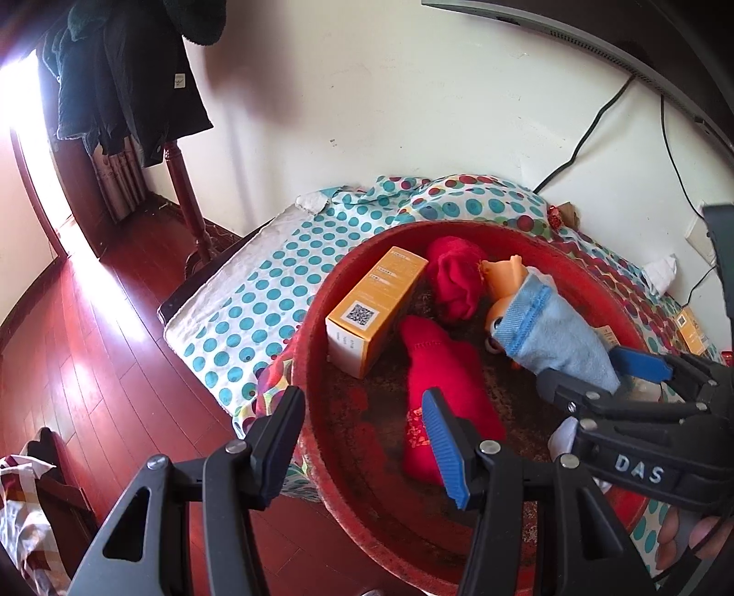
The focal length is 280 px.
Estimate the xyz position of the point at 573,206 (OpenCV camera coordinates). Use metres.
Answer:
(0.367, -0.192, 0.362)

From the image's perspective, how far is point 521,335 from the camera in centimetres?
15.0

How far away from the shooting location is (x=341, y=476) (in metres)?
0.149

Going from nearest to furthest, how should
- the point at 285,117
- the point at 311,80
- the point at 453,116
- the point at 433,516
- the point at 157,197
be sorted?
the point at 433,516 → the point at 453,116 → the point at 311,80 → the point at 285,117 → the point at 157,197

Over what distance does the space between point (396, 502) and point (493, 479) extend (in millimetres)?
114

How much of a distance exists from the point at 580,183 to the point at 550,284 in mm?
289

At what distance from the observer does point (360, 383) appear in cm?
19.9

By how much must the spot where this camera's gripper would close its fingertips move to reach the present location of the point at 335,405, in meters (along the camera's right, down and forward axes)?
(-0.019, 0.027, 0.057)

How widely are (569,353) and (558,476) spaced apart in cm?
11.0

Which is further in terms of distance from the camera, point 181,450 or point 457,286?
point 181,450

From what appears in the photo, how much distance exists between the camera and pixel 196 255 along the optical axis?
0.925 m

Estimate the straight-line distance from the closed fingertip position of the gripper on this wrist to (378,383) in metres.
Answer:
0.071

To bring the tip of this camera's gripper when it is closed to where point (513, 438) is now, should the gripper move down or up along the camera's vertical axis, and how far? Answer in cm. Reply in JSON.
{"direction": "down", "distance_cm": 5.5}

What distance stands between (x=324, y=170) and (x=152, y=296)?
40.05 inches

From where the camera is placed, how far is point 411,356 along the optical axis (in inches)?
6.59

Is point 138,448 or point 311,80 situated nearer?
point 311,80

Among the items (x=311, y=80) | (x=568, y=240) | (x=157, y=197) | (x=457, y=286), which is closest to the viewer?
(x=457, y=286)

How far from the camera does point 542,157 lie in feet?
1.135

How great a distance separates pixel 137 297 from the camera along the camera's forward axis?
3.463ft

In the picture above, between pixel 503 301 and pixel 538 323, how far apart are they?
0.157 ft

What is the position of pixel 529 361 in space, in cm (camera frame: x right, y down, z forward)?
(10.4, 2.8, 15.2)

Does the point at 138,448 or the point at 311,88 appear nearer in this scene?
the point at 311,88

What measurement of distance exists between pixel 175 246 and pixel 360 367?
1.572 meters

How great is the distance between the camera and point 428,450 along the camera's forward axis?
0.142 metres

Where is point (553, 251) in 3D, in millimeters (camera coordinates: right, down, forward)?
(217, -74, 261)

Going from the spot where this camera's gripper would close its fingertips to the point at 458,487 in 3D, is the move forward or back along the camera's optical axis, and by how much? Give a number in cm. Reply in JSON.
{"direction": "back", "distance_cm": 6.4}

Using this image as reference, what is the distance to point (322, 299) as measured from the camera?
0.197 meters
